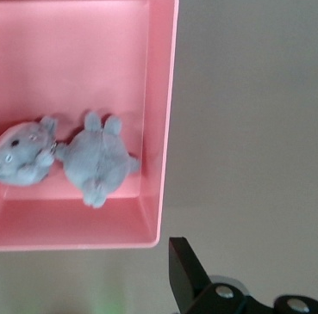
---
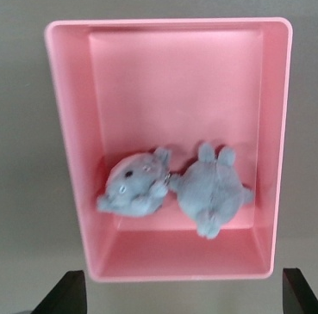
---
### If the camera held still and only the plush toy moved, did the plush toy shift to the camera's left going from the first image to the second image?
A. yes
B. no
B. no

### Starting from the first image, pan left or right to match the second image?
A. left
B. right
A. left

